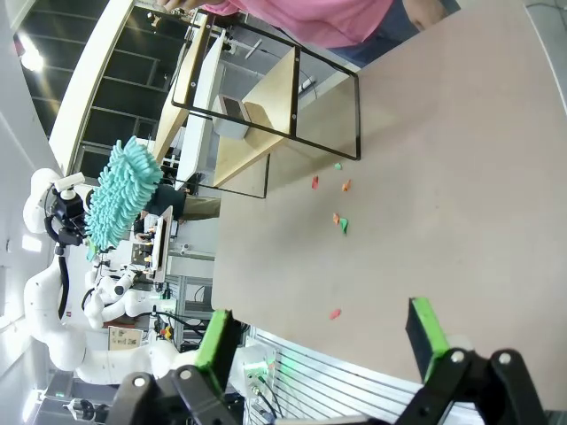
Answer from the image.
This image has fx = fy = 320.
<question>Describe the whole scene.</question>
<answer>A gripper looks out over a tan tabletop scattered with small red, orange and green pieces, beside a black-framed unit with wooden boards. White robot arms stand in the room, with a fluffy light-blue cleaning tool near one of them. A person in a pink top is at the table's edge.</answer>
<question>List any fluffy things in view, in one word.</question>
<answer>Duster</answer>
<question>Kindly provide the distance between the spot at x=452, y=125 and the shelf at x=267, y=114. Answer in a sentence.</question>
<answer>Going straight from the spot at x=452, y=125 to the shelf at x=267, y=114 covers 342 mm.</answer>
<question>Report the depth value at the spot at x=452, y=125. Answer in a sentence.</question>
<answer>The spot at x=452, y=125 is at a depth of 419 mm.</answer>
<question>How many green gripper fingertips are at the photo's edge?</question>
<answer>Two fingertips</answer>
